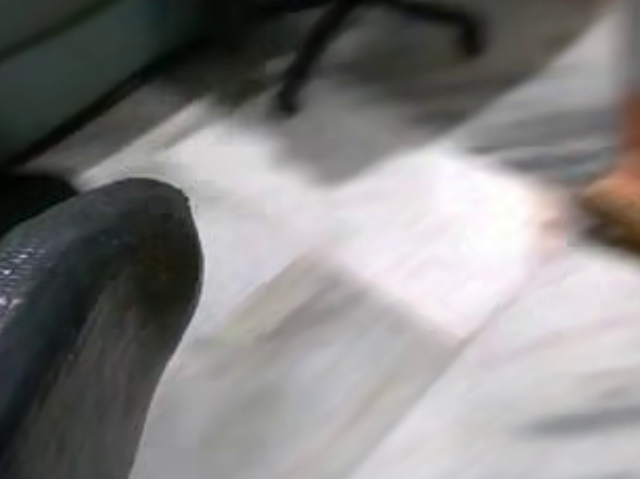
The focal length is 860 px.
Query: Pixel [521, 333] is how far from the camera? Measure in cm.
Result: 100.1 cm
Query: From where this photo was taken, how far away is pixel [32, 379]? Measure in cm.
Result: 6.6 cm
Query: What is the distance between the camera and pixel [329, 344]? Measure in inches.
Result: 42.3 in
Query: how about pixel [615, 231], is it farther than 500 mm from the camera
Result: yep
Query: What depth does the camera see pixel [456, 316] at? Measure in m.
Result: 1.047 m
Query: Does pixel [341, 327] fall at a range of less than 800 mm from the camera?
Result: nope
